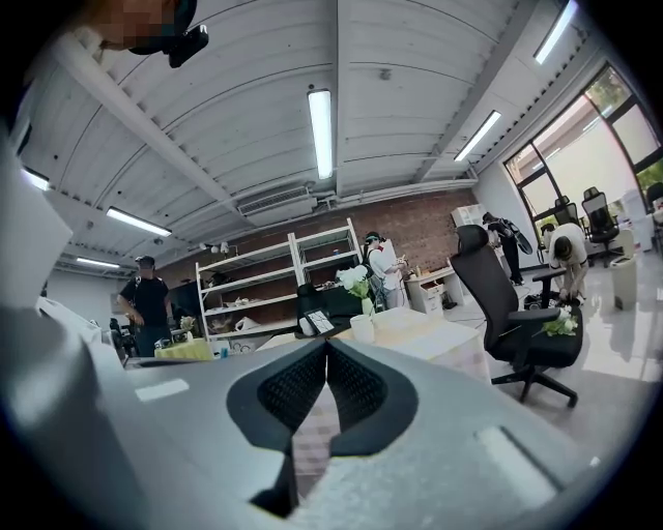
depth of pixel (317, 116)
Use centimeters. 114.2 cm
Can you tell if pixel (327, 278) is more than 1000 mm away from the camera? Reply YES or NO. YES
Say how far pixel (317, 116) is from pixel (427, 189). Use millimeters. 3048 mm
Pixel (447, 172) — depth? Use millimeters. 2991 mm
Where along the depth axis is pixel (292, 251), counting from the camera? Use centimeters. 240.1 cm
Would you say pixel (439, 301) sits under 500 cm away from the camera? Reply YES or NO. YES
